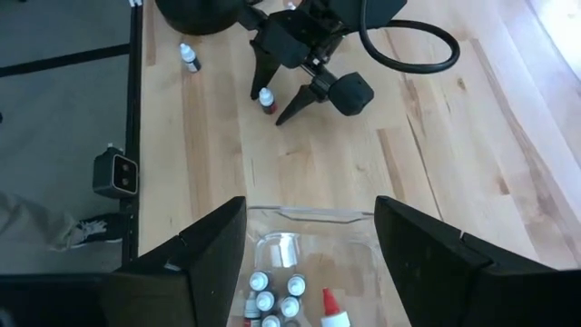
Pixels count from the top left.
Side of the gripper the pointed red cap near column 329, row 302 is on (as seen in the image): right
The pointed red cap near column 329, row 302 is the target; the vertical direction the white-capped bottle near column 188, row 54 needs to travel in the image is down.
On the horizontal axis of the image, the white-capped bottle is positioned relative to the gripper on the left.
